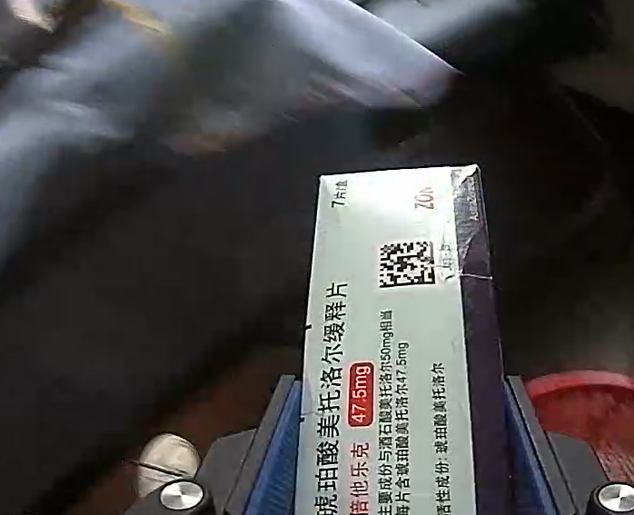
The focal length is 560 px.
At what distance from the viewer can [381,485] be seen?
0.324ft

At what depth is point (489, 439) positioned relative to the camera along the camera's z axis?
3.91 inches

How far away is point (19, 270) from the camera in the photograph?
175 millimetres

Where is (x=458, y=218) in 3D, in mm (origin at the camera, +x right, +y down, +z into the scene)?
(34, -10, 133)

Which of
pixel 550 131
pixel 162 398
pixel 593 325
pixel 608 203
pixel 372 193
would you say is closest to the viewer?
pixel 372 193

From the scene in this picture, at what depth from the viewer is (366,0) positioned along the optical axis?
0.56 m

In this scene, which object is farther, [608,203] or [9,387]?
[608,203]

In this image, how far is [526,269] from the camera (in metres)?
0.99

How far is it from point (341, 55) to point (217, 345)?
13.4cm

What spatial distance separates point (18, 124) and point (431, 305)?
15.3 centimetres

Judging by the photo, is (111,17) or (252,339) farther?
(252,339)

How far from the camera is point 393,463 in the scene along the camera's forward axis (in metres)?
0.10

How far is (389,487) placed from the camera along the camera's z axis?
0.10 m

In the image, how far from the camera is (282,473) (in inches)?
3.80

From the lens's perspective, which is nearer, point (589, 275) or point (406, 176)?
point (406, 176)

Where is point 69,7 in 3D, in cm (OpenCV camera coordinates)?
(-11.2, -10.7, 21.1)

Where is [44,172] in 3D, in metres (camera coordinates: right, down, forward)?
(-0.090, -0.027, 0.167)

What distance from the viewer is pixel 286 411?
0.347 feet

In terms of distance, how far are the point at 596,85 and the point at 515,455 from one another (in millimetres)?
1127

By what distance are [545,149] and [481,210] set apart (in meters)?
1.15

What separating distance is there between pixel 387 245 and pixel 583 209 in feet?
3.35

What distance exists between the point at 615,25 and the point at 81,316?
1.02 meters

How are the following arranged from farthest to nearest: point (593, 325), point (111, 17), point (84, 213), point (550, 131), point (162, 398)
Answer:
1. point (550, 131)
2. point (593, 325)
3. point (162, 398)
4. point (111, 17)
5. point (84, 213)
